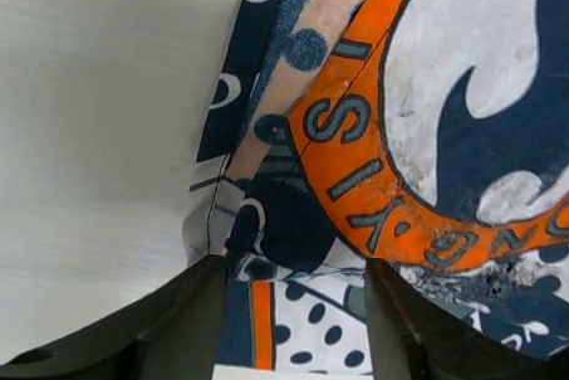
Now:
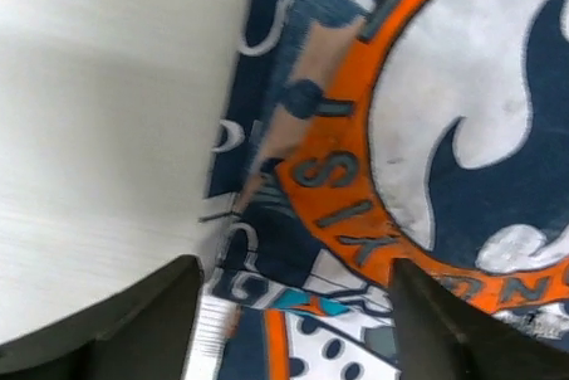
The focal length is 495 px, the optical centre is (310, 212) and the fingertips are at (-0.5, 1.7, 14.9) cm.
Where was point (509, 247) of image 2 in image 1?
[508, 194]
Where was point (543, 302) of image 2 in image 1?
[524, 250]
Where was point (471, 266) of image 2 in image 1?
[472, 217]
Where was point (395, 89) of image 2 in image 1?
[412, 37]
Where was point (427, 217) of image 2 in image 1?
[434, 172]
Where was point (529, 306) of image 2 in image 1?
[512, 255]
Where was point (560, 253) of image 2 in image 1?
[550, 200]
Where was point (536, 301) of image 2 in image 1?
[519, 249]
